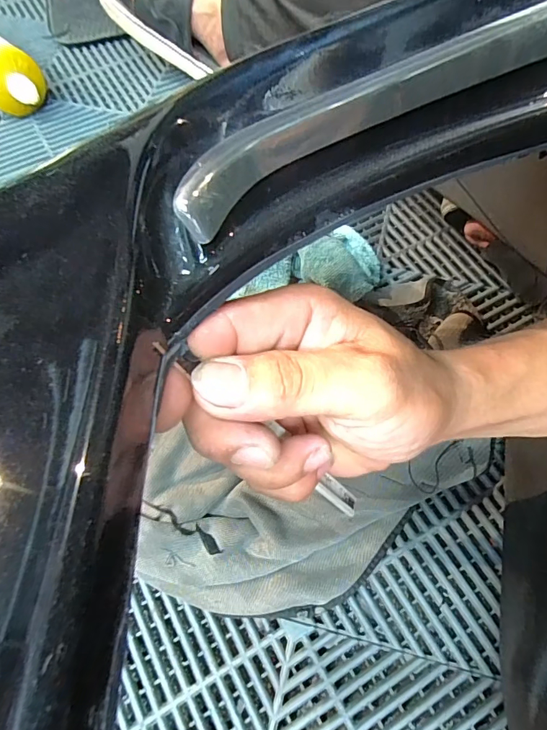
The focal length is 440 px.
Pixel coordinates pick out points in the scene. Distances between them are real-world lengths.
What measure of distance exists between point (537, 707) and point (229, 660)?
224 millimetres

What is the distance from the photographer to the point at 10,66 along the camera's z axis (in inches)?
25.40

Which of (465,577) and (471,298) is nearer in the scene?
(465,577)

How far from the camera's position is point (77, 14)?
793mm

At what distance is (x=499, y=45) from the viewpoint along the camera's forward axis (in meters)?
0.170

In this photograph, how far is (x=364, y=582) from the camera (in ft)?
1.181

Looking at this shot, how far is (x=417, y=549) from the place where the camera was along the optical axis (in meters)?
0.375

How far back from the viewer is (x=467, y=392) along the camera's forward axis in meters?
0.190

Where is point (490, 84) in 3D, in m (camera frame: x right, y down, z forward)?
(0.087, -0.109, 0.175)

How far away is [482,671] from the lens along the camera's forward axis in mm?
324

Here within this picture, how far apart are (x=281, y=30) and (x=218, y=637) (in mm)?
683

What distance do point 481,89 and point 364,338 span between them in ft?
0.360

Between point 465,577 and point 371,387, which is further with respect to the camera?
point 465,577

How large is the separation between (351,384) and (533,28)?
6.13 inches

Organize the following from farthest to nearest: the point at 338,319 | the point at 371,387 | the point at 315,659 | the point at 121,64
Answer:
the point at 121,64 → the point at 315,659 → the point at 338,319 → the point at 371,387

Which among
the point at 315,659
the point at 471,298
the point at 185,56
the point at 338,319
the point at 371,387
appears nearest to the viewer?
the point at 371,387

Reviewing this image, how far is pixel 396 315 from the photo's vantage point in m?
0.454

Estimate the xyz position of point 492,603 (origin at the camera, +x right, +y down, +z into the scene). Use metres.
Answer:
(0.189, 0.206, 0.348)

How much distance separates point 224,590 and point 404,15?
14.98 inches

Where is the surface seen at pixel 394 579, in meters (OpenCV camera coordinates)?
(0.108, 0.191, 0.366)

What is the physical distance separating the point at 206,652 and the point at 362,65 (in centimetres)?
41.0

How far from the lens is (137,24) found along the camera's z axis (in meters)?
0.662

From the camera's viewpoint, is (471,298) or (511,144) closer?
(511,144)
